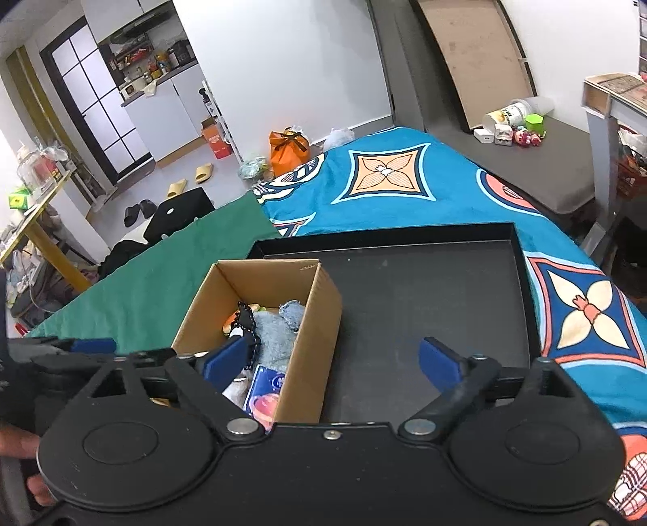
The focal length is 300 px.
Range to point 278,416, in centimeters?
~23.1cm

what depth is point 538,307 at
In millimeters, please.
~309mm

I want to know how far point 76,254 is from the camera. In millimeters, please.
~1338mm

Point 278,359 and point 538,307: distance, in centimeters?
~31.4cm

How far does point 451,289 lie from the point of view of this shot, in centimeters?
~36.6cm

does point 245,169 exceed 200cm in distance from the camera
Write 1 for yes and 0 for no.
0

